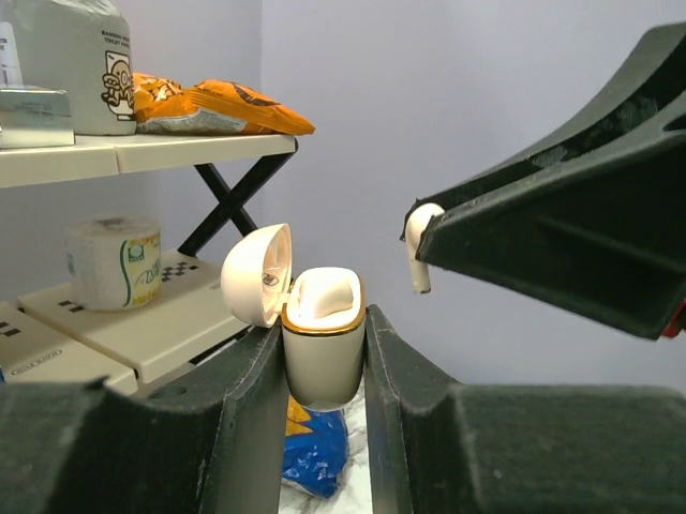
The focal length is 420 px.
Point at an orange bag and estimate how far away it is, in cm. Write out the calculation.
Location: (215, 107)
Edges: (223, 133), (225, 81)
Size in the image = sqrt((225 - 223)**2 + (133 - 81)**2) = 52 px
Real size ~ 5.1 cm
Distance = focal length * real size / size in the image = 420 * 5.1 / 52 = 41.2 cm
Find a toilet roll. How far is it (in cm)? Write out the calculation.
Location: (113, 252)
Edges: (112, 218), (115, 310)
Size in the image = sqrt((115 - 112)**2 + (310 - 218)**2) = 92 px
Real size ~ 11.2 cm
Distance = focal length * real size / size in the image = 420 * 11.2 / 92 = 51.1 cm
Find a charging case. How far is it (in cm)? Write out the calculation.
Location: (319, 307)
Edges: (250, 233), (359, 382)
Size in the image = sqrt((359 - 250)**2 + (382 - 233)**2) = 185 px
Real size ~ 5.2 cm
Distance = focal length * real size / size in the image = 420 * 5.2 / 185 = 11.8 cm
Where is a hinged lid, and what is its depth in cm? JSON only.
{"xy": [255, 272], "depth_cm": 10.3}
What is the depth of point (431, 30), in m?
0.664
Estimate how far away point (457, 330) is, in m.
0.783
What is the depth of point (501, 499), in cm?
2.8
